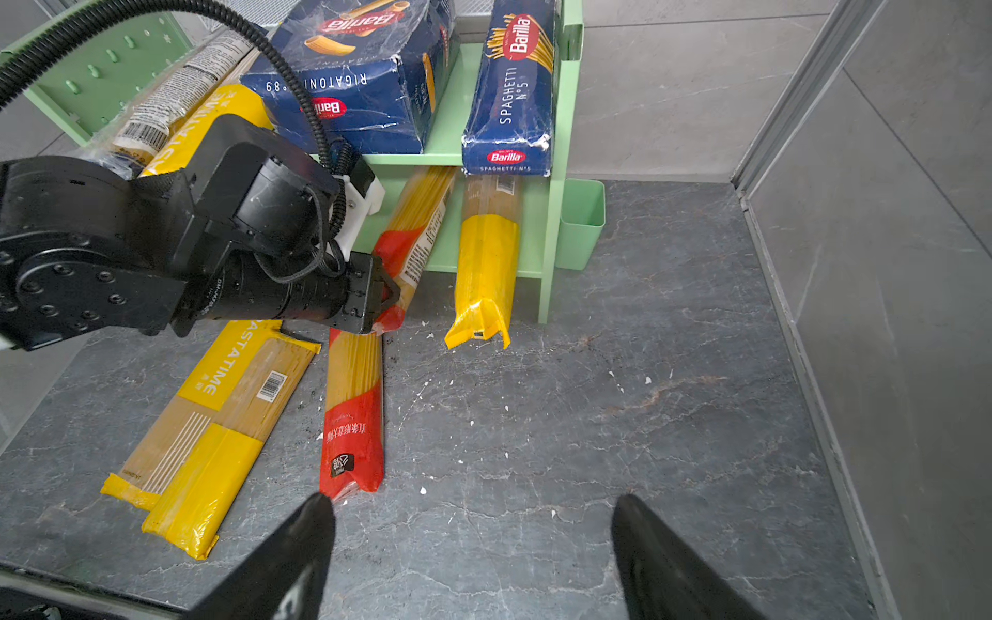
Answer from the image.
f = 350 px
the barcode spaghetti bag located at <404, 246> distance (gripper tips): 0.32 meters
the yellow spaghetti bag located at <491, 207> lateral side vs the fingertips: right
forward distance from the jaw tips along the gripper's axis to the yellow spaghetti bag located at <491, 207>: 0.38 meters
